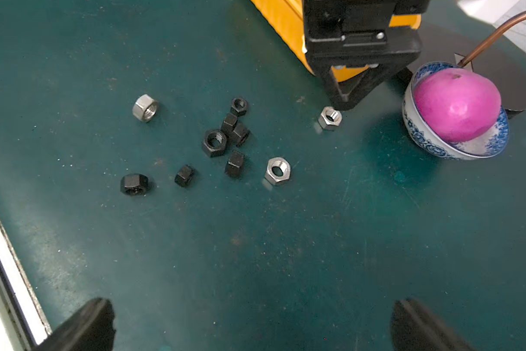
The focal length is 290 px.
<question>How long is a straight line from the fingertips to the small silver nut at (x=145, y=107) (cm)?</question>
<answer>24.0cm</answer>
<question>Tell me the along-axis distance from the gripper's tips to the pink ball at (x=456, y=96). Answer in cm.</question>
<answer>23.1cm</answer>
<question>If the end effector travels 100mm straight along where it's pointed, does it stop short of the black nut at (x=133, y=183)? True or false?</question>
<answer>true</answer>
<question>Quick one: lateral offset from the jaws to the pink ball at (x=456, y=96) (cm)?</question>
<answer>right by 21.4cm</answer>
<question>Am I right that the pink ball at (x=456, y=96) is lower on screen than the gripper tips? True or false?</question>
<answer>false</answer>
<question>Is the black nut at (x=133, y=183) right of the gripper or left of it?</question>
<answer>left</answer>
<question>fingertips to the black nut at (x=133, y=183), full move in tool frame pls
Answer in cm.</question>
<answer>left by 10.3cm / down by 5.2cm / forward by 15.8cm</answer>
